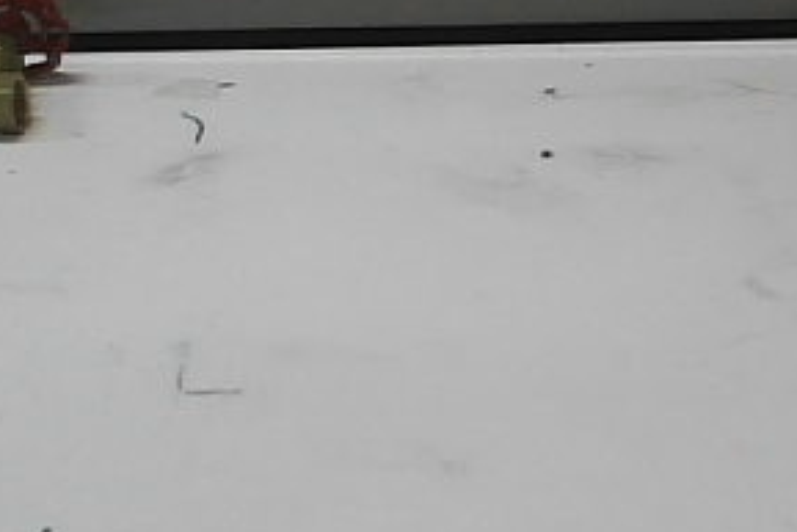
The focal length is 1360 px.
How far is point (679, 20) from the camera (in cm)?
66.5
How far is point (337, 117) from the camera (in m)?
0.589
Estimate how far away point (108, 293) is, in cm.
45.6
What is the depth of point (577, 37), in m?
0.666
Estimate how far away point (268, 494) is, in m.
0.361
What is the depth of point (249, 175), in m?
0.538
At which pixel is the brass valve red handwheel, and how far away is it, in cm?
(12, 37), 60.2 cm
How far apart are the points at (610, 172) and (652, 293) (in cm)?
9.1
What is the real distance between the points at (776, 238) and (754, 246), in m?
0.011
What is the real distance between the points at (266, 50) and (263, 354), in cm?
26.0
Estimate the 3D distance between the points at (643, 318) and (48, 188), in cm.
24.2
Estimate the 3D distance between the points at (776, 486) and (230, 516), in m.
0.145
